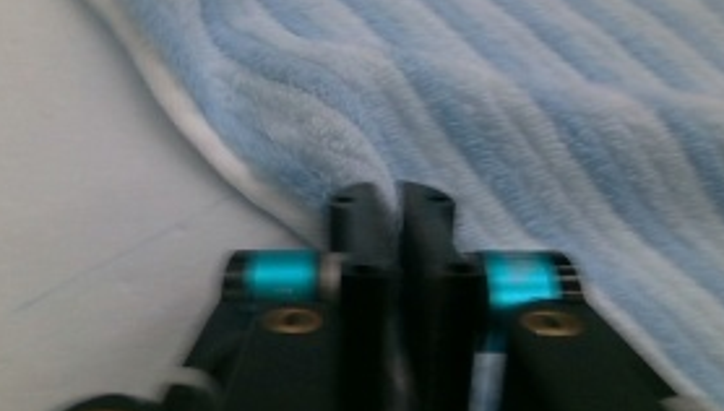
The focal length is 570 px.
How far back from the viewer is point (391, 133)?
0.385 feet

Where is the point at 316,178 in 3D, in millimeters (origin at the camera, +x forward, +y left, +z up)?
(101, 8, 5)

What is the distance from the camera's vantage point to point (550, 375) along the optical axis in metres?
0.062

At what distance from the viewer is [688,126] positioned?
127mm

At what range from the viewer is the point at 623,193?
0.116m

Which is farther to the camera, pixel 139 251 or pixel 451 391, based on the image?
pixel 139 251

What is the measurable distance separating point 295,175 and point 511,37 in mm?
86

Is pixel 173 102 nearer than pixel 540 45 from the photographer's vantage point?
Yes

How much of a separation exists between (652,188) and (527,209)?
2.8cm

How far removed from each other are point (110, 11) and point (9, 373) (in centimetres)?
9.0

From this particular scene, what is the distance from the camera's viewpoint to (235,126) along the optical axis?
0.110 metres

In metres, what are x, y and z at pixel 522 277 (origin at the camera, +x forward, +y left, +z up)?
(0.078, -0.022, -0.010)

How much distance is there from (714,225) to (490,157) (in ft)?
0.155

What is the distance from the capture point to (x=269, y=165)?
0.103m

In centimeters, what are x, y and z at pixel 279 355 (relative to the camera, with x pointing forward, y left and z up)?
(6.2, 0.9, -1.6)

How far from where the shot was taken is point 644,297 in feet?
0.335

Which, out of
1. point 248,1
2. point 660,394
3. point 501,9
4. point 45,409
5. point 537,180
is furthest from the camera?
point 501,9

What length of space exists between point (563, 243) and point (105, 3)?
0.123 meters

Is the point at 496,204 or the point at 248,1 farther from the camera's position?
the point at 248,1

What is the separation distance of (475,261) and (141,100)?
0.293 feet

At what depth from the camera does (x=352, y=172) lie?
3.99 inches

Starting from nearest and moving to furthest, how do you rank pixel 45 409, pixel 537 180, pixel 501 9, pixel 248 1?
pixel 45 409 < pixel 537 180 < pixel 248 1 < pixel 501 9

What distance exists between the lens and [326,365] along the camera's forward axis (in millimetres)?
61
